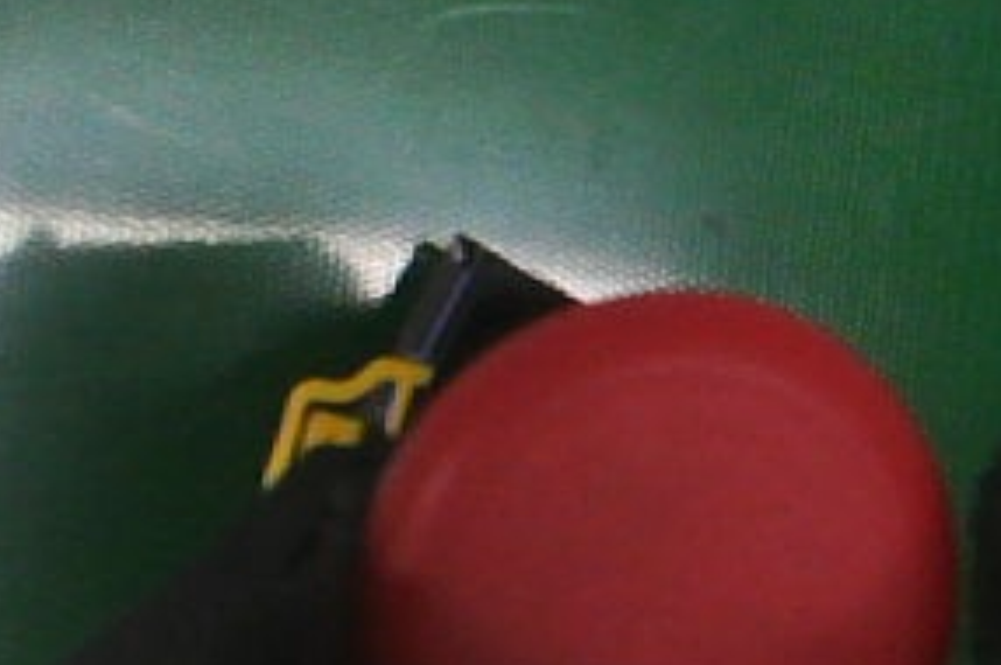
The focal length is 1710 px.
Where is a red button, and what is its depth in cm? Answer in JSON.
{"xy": [666, 544], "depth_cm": 10.9}
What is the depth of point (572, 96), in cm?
18.5
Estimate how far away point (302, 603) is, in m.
0.10
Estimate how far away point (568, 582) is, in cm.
10.8
